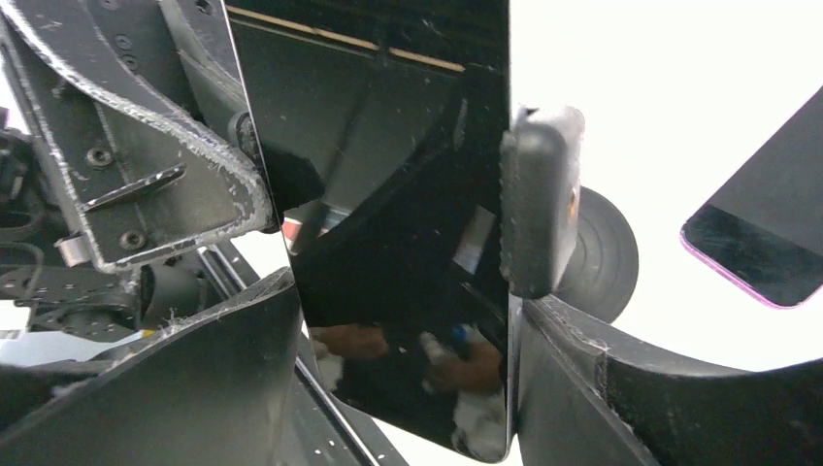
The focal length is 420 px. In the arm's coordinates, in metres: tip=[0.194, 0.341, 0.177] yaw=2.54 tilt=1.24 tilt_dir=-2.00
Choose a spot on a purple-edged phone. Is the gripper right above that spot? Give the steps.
Purple-edged phone: pixel (768, 233)
Going straight down, the gripper lands at: (401, 282)
Offset right in the image ≈ 0.153 m
Offset up in the image ≈ 0.046 m
Image right, in the arm's axes = (cos(yaw), sin(yaw)) = (cos(2.54), sin(2.54)) = (-0.824, 0.566)
Image up, in the arm's axes = (-sin(yaw), cos(yaw)) = (-0.566, -0.824)
Move = offset right × image right + offset up × image up = 0.153 × (-0.824, 0.566) + 0.046 × (-0.566, -0.824) = (-0.152, 0.049) m
New position = tip + move = (0.194, 0.341) + (-0.152, 0.049) = (0.042, 0.390) m
Length of the move = √((-0.152)² + 0.049²) = 0.160 m
Lined up (within 0.02 m)? 0.160 ≥ 0.02, so no
